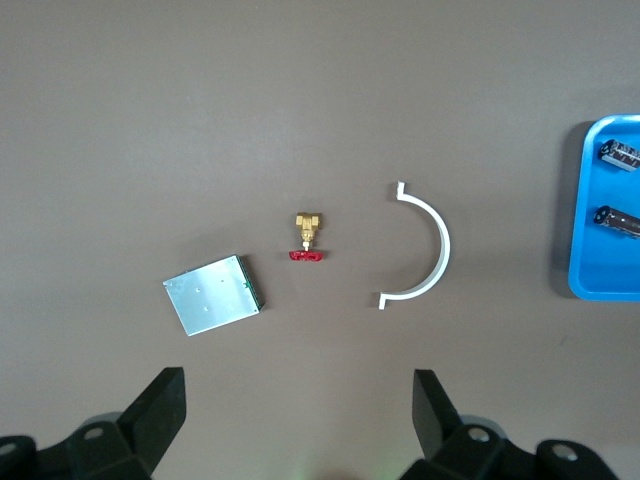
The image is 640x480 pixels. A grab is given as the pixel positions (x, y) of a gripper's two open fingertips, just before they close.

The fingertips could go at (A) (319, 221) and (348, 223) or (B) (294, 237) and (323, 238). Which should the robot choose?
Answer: B

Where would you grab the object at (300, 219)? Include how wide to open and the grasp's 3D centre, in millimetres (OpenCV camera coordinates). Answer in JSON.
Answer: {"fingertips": [[296, 235], [322, 236]], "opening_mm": 41, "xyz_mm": [-21, -13, 605]}

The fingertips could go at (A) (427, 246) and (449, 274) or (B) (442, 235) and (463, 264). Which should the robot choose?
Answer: A

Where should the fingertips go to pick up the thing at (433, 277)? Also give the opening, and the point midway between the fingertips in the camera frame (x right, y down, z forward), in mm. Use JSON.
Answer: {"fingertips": [[432, 251], [452, 254]], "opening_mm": 31, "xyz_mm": [183, 13, 596]}

